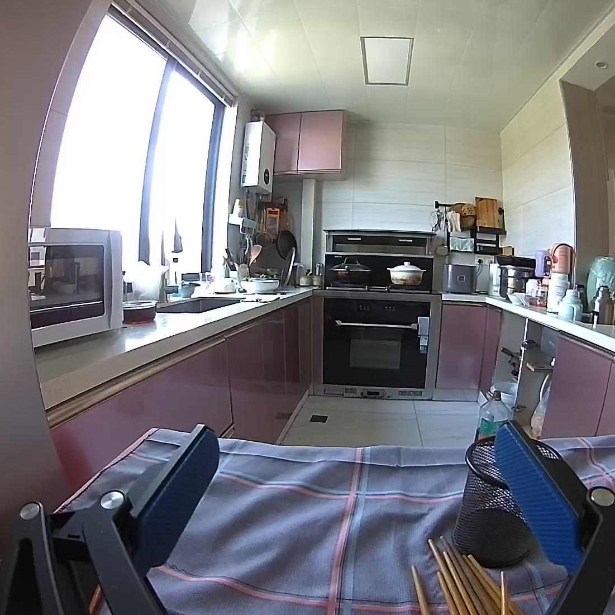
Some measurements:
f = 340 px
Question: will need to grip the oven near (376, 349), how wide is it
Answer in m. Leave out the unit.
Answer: 0.86

